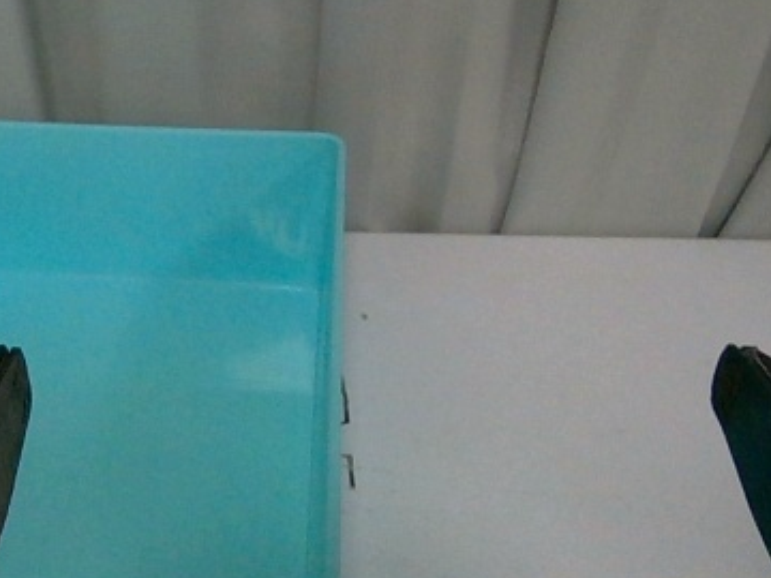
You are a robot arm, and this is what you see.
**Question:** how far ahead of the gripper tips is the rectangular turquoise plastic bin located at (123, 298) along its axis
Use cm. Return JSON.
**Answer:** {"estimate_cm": 32.0}

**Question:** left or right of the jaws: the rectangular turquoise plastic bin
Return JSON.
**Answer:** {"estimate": "left"}

